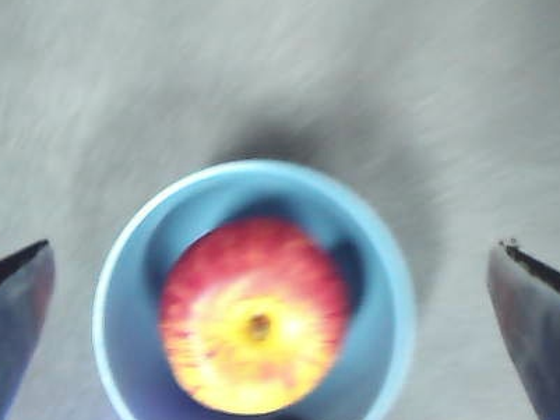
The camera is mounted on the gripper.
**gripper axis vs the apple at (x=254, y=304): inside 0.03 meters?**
no

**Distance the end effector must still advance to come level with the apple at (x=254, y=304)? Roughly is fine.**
about 0.08 meters

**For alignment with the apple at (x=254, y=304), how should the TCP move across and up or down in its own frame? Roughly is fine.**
0.01 meters to the left, then 0.07 meters down

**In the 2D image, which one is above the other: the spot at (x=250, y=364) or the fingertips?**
the fingertips

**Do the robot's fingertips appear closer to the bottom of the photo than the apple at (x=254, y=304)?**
no

